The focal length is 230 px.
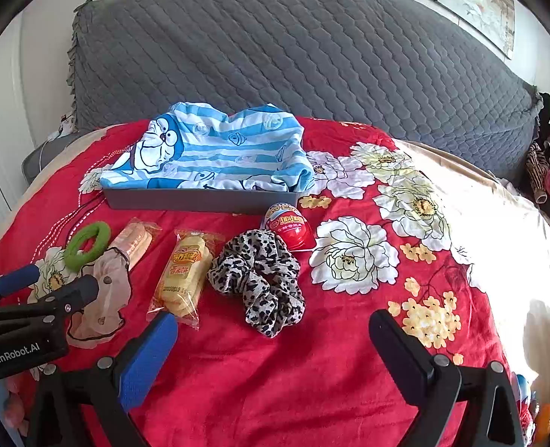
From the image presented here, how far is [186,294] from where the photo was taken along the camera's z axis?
0.602 ft

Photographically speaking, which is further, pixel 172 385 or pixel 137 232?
pixel 137 232

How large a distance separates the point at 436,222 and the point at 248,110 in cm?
37.9

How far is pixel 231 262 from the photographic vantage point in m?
0.199

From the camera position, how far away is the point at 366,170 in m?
0.378

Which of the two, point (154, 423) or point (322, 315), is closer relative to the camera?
point (154, 423)

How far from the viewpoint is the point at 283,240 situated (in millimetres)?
230

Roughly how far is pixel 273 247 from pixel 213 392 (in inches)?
5.43

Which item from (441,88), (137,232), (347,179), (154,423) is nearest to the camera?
(154,423)

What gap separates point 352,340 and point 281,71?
681 millimetres

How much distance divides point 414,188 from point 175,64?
28.27 inches

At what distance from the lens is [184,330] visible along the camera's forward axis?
0.177 meters

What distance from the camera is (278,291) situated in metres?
0.194

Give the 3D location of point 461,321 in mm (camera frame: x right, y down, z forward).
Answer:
(205, 100, 174)

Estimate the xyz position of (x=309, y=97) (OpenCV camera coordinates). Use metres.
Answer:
(0.103, -0.381, 0.617)

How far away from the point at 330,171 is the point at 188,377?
0.351 metres

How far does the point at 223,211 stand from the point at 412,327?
25.8 centimetres

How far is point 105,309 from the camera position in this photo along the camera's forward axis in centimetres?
14.8

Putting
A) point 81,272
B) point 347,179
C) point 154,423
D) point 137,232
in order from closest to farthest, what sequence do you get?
1. point 154,423
2. point 81,272
3. point 137,232
4. point 347,179

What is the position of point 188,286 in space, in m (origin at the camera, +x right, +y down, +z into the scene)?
(-0.077, 0.055, 0.189)

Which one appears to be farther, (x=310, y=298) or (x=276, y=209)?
(x=276, y=209)

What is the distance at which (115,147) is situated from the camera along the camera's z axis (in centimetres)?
43.4

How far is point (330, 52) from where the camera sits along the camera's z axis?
1.743 feet
